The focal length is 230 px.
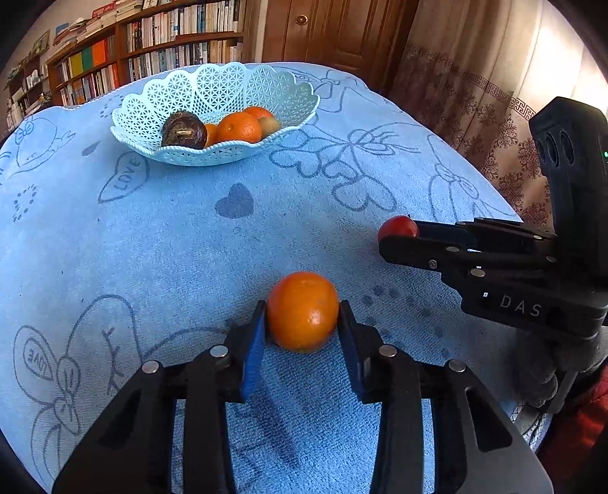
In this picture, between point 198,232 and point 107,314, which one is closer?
point 107,314

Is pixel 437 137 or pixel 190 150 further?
pixel 437 137

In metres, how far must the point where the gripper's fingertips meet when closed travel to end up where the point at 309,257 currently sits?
0.038

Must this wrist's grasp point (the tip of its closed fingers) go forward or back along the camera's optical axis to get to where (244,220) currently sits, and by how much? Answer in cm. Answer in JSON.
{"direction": "forward", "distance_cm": 3.4}

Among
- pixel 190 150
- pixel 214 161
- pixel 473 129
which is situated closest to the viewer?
pixel 190 150

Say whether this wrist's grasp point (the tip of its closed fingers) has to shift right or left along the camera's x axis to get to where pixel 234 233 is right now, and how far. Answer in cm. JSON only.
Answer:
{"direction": "left", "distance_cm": 4.6}

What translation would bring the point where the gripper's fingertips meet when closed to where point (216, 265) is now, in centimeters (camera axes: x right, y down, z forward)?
(-5.3, -2.5, 1.0)

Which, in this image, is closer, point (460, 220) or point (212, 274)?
point (212, 274)

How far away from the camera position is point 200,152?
0.138 m

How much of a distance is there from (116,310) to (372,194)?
0.222m

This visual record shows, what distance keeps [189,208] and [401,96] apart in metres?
1.278

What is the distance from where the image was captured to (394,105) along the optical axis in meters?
0.398

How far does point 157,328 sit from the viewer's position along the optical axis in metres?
0.110

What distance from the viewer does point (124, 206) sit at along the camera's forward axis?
15.4cm

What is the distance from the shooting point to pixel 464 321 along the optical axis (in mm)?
135

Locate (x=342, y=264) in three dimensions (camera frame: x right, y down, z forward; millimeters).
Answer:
(27, 10, 155)

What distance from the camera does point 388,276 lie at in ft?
0.506

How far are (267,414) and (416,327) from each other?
10.2 cm

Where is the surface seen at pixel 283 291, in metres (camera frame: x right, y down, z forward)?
(-0.009, 0.020, 0.110)

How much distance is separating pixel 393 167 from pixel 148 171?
0.852 feet

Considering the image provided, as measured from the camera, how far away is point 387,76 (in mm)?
1064

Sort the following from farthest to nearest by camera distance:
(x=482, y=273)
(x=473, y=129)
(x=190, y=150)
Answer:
1. (x=473, y=129)
2. (x=190, y=150)
3. (x=482, y=273)

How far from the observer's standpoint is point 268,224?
0.542 ft

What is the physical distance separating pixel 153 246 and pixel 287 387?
0.409 feet

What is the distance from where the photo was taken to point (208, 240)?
15.0cm

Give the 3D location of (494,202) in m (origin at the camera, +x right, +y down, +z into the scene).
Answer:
(0.282, -0.069, 0.251)

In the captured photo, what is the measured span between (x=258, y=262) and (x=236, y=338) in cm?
6.4
